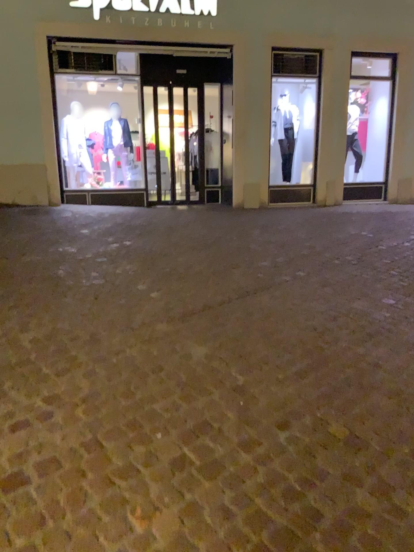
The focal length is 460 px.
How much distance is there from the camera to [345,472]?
193cm

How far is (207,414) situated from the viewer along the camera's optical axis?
88.0 inches

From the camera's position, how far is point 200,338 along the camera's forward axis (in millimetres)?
2996

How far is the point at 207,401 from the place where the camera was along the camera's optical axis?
2334mm

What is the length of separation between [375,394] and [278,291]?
57.9 inches

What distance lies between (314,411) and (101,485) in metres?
1.09

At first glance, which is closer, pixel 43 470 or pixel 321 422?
pixel 43 470

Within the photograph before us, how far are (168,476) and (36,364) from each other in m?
1.11

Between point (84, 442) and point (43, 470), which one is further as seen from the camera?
point (84, 442)

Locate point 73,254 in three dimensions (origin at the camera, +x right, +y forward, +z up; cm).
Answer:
(-130, 450, 15)

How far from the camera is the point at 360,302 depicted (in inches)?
146

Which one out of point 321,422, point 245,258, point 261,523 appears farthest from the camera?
point 245,258

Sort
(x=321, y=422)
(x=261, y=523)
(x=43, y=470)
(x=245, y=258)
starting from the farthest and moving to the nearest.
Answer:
(x=245, y=258)
(x=321, y=422)
(x=43, y=470)
(x=261, y=523)

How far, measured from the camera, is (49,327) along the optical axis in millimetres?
2996

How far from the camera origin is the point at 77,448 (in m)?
1.96

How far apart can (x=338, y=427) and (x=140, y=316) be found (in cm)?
158

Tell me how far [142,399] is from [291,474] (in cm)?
82

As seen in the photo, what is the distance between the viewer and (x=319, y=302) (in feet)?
12.0

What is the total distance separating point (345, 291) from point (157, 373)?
2006 mm

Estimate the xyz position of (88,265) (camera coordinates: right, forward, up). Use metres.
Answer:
(-1.08, 4.22, 0.04)

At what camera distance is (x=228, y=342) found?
296 centimetres

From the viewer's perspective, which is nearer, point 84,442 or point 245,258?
point 84,442

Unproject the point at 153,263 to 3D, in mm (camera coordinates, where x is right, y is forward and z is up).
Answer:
(-505, 4379, 65)
